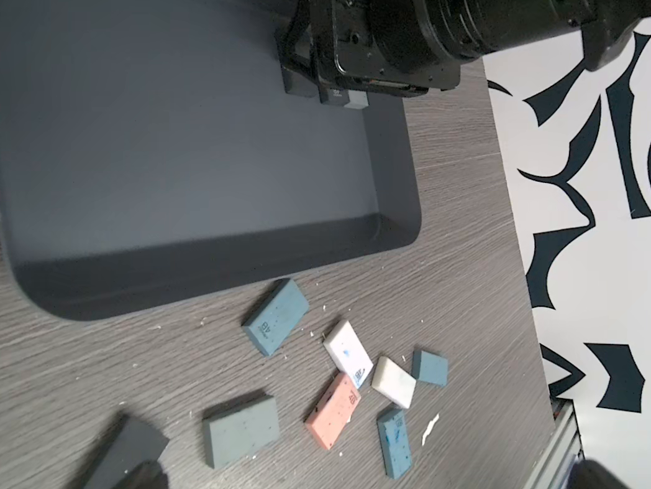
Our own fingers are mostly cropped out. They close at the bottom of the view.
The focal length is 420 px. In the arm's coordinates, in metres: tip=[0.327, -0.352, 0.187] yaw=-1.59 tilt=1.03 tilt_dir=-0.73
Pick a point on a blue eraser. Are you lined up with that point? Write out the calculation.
Blue eraser: at (268, 329)
Where the gripper would land if lowered vertically: (108, 420)
Error right in the picture ≈ 0.084 m
Error up in the picture ≈ 0.046 m
Picture right, in the arm's axes = (cos(yaw), sin(yaw)) = (cos(-1.59), sin(-1.59)) = (-0.019, -1.000)
Picture up, in the arm's axes = (-sin(yaw), cos(yaw)) = (1.000, -0.019)
Move = error right × picture right + error up × picture up = 0.084 × (-0.019, -1.000) + 0.046 × (1.000, -0.019) = (0.044, -0.085) m
Goal = tip + move = (0.327, -0.352) + (0.044, -0.085) = (0.371, -0.437) m
Length of the move = √(0.044² + (-0.085)²) = 0.096 m
Lined up (within 0.02 m)? 0.096 ≥ 0.02, so no
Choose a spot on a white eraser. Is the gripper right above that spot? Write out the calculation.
White eraser: at (343, 344)
Where the gripper would land if lowered vertically: (108, 420)
Error right in the picture ≈ 0.154 m
Error up in the picture ≈ 0.039 m
Picture right, in the arm's axes = (cos(yaw), sin(yaw)) = (cos(-1.59), sin(-1.59)) = (-0.019, -1.000)
Picture up, in the arm's axes = (-sin(yaw), cos(yaw)) = (1.000, -0.019)
Move = error right × picture right + error up × picture up = 0.154 × (-0.019, -1.000) + 0.039 × (1.000, -0.019) = (0.036, -0.155) m
Goal = tip + move = (0.327, -0.352) + (0.036, -0.155) = (0.363, -0.507) m
Length of the move = √(0.036² + (-0.155)²) = 0.159 m
Lined up (within 0.02 m)? 0.159 ≥ 0.02, so no
